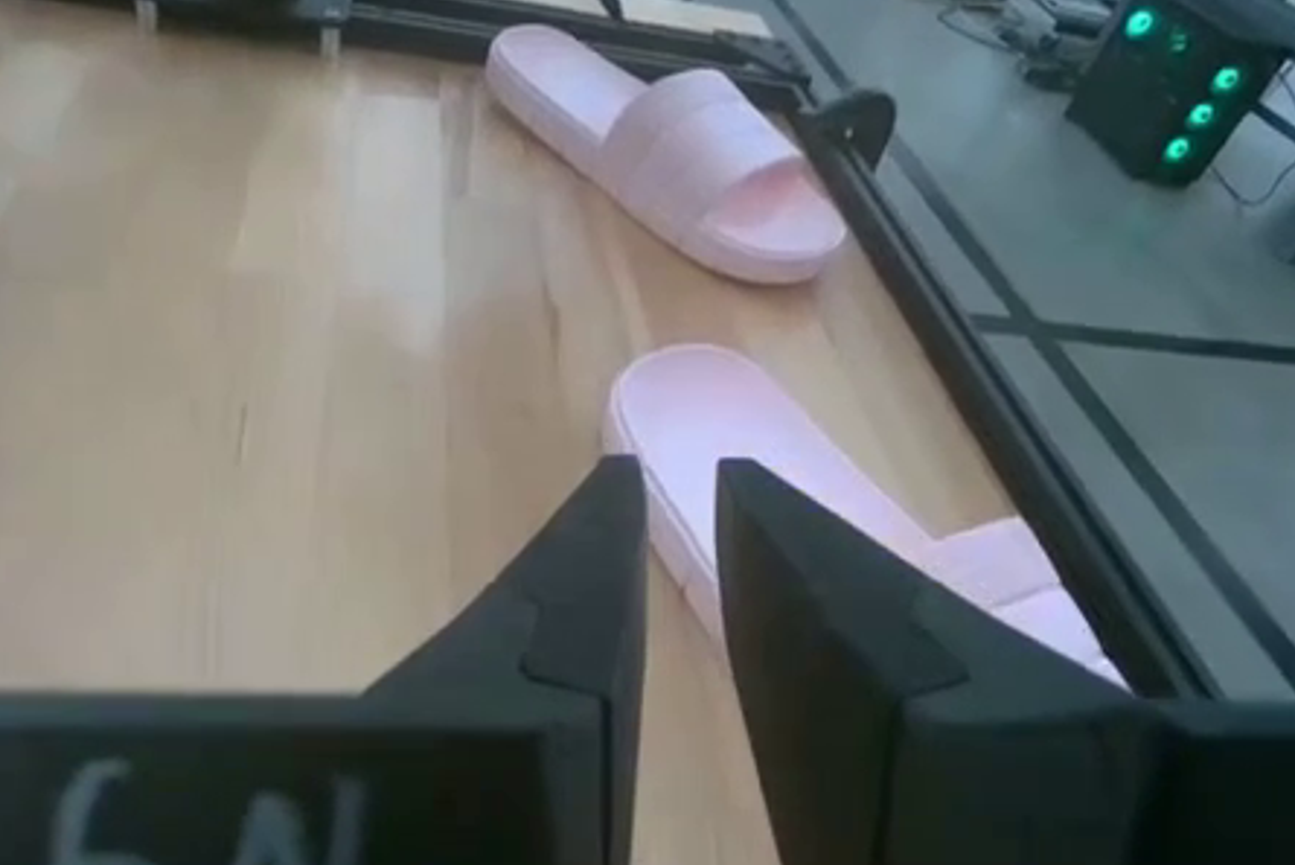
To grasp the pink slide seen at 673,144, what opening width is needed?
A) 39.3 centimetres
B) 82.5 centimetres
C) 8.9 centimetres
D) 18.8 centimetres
C

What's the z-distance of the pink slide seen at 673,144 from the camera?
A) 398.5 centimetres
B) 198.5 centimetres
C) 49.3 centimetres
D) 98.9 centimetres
C

